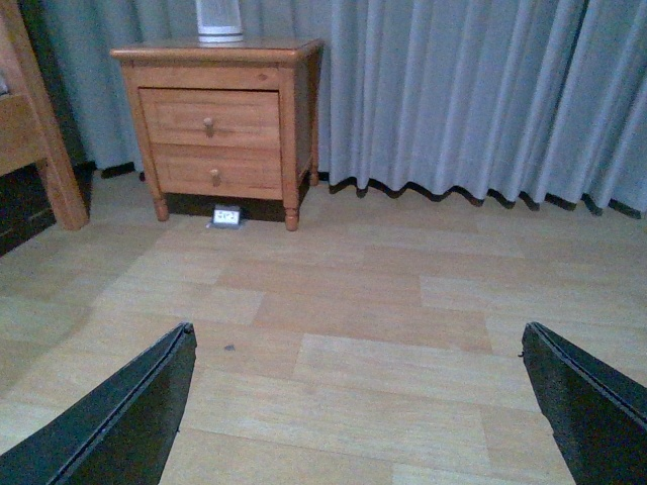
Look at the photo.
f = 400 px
<question>Tell me the distance from the camera to the surface at <437, 432>.</question>
<answer>66.2 centimeters.</answer>
<question>From the camera's point of view, which is nearer: the surface at <423, 42> or the surface at <207, 375>?</question>
<answer>The surface at <207, 375>.</answer>
<question>Quick one: depth of the surface at <484, 285>?</question>
<answer>101.6 centimeters.</answer>
<question>Next, the distance between the surface at <437, 432> and the surface at <484, 285>.</question>
<answer>46.7 centimeters.</answer>
<question>Depth to the surface at <510, 63>, please.</question>
<answer>109.9 centimeters.</answer>
